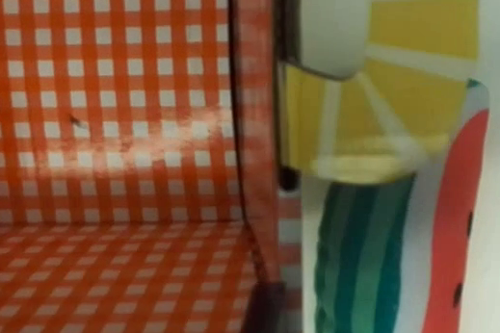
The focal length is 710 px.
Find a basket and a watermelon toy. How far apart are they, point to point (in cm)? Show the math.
Basket: at (87, 53), depth ≈ 24.6 cm
Watermelon toy: at (395, 226), depth ≈ 20.4 cm
Gap across the image ≈ 12.0 cm
Depth gap = 24.6 - 20.4 = 4.2 cm
Total distance = √(gap across the image² + depth gap²) = √(12.0² + 4.2²) = 12.7 cm
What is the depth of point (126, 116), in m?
0.25
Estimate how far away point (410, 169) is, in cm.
15.3
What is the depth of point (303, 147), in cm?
15.3
